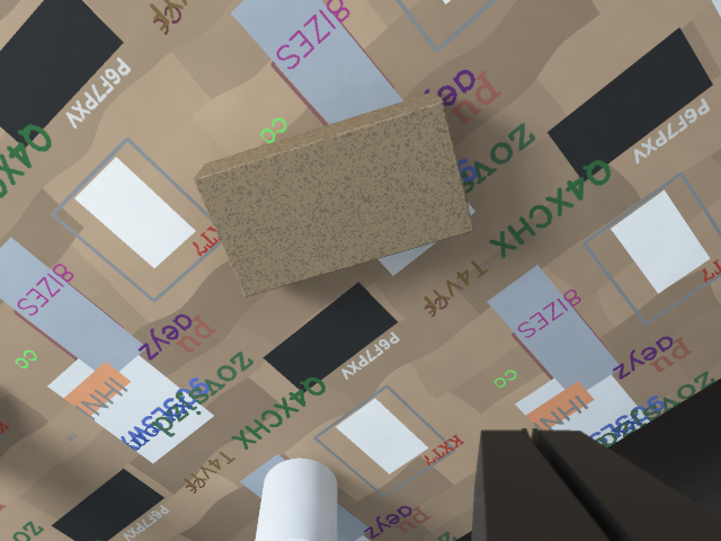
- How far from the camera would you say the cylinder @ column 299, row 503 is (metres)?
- Maybe 0.398 m.
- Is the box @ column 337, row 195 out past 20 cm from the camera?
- Yes
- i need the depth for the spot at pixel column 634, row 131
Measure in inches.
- Approximately 13.5 in.
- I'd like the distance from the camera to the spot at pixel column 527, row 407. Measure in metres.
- 0.424 m or so.
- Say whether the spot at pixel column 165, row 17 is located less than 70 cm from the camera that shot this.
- Yes
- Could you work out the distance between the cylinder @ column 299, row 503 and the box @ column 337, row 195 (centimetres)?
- I get 21.2 cm.
